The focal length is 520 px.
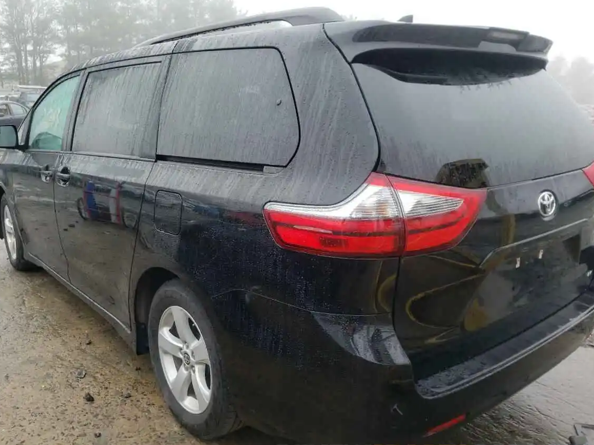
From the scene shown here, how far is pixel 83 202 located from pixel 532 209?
7.74ft

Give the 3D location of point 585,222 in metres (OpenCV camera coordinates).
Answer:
(1.22, 0.00, 2.21)

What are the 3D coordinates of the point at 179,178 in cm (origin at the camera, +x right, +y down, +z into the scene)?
(-52, -19, 225)

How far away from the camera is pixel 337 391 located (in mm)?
1686

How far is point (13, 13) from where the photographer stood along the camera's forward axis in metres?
48.5

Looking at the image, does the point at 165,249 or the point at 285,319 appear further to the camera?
the point at 165,249

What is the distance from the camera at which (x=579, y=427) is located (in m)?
2.61

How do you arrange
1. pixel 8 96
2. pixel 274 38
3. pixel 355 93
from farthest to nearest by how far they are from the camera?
pixel 8 96
pixel 274 38
pixel 355 93

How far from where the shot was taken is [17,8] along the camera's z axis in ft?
160

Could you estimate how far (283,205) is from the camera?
5.75 ft

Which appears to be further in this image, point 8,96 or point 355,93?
point 8,96

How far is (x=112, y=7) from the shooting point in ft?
158

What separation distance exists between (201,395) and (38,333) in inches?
69.7

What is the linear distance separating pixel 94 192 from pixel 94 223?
0.18m

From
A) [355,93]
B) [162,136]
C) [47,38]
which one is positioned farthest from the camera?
[47,38]

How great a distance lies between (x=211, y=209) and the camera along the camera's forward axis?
2.02 metres

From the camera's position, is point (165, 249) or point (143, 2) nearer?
point (165, 249)

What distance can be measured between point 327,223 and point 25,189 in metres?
3.18

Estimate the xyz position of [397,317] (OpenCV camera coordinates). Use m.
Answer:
(0.33, 0.31, 1.68)

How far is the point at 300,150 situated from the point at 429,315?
2.35 ft

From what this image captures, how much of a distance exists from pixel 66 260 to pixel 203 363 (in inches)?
66.8

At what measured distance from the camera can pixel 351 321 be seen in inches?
64.8

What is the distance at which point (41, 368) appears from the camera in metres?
3.02
